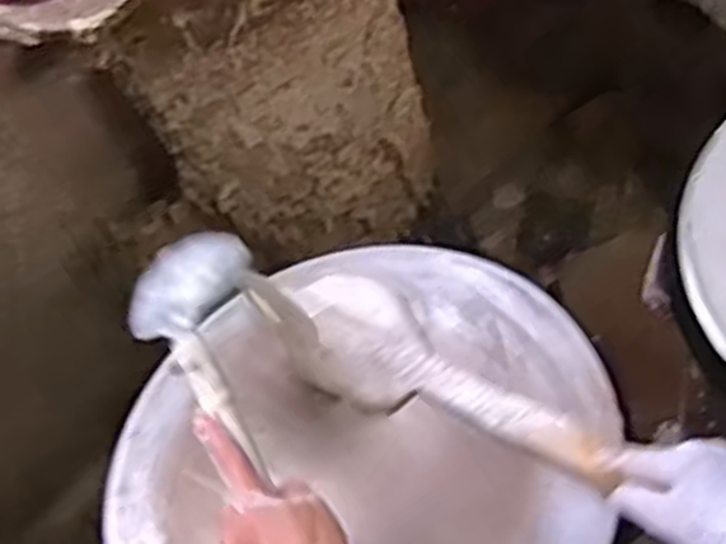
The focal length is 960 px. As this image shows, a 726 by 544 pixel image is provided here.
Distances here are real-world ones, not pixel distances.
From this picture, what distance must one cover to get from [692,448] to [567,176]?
1223 mm

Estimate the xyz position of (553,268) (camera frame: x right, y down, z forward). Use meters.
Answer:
(0.347, -0.007, 1.723)

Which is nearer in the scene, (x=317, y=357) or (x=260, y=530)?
(x=260, y=530)

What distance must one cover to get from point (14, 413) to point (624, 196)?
3.545 feet

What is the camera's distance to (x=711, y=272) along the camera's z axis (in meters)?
0.741

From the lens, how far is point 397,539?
2.308 ft

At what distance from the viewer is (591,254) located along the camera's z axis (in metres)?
1.691

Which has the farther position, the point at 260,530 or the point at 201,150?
the point at 201,150

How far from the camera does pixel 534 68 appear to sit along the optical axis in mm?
1778

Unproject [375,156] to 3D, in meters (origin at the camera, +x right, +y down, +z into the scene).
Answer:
(0.018, -0.127, 1.098)

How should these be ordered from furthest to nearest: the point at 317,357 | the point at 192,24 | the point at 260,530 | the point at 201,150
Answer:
the point at 201,150 > the point at 192,24 > the point at 317,357 > the point at 260,530

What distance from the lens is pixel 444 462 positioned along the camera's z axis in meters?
0.728

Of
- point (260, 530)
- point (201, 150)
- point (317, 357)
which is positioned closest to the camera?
point (260, 530)

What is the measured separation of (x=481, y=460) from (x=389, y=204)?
482 millimetres

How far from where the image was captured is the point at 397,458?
0.738 meters

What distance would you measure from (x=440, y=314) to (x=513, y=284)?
0.222ft

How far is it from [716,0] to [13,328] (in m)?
0.965

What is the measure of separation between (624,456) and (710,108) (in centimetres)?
97.7

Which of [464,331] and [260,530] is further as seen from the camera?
[464,331]

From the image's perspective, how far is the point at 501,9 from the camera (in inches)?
70.06

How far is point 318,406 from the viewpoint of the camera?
0.784m

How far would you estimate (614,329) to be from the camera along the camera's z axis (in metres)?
1.677

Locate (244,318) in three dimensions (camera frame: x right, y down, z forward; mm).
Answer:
(-95, 40, 835)
